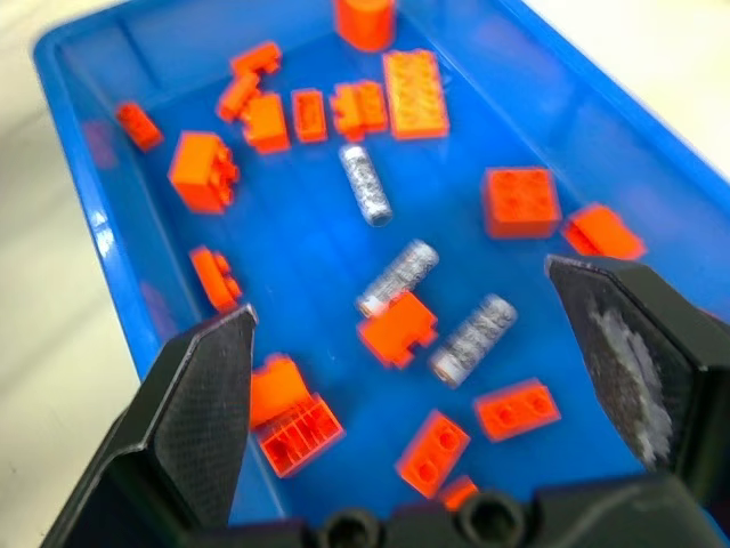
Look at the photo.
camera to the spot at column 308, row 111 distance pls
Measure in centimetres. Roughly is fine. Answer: About 25 cm from the camera.
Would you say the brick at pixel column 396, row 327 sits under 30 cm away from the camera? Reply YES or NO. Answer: YES.
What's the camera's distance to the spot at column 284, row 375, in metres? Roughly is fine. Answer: The depth is 0.19 m.
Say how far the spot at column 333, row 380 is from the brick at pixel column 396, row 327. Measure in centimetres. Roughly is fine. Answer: ~4 cm
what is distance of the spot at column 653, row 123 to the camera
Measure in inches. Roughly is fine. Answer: Its depth is about 7 in.
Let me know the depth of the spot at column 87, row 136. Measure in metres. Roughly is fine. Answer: That's 0.20 m.
